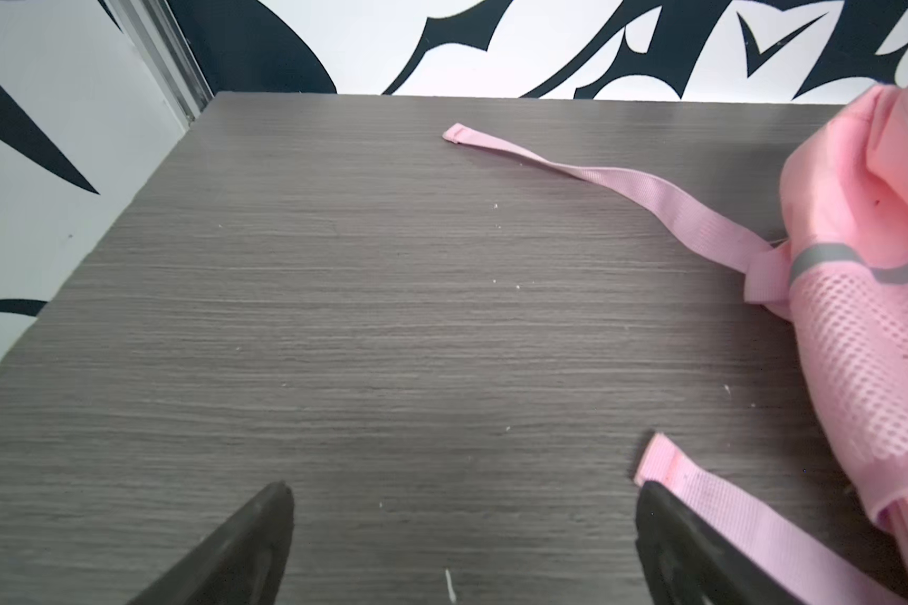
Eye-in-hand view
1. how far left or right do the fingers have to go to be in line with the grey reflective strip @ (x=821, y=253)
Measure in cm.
right by 16.5
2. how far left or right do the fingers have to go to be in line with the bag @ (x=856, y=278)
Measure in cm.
right by 17.2
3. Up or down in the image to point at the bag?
up
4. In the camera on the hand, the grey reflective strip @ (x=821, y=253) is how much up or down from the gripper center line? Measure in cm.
up by 3.5
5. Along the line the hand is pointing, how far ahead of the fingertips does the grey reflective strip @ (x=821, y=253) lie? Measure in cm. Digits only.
8.7
